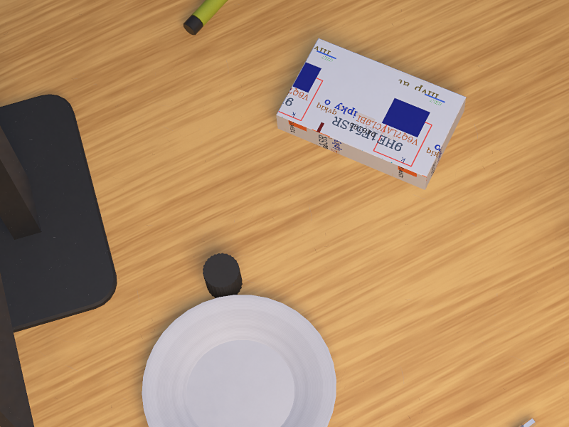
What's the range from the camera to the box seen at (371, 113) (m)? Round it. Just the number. 1.2
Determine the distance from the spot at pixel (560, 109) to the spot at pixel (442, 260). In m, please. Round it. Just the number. 0.2
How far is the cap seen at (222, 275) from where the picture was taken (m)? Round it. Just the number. 1.2
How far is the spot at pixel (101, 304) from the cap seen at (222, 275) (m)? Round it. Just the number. 0.1
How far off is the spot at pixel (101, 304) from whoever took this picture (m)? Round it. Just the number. 1.2
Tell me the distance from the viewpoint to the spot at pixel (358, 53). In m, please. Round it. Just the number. 1.3
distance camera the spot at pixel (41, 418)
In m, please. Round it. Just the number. 1.2
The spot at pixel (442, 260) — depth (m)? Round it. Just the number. 1.2
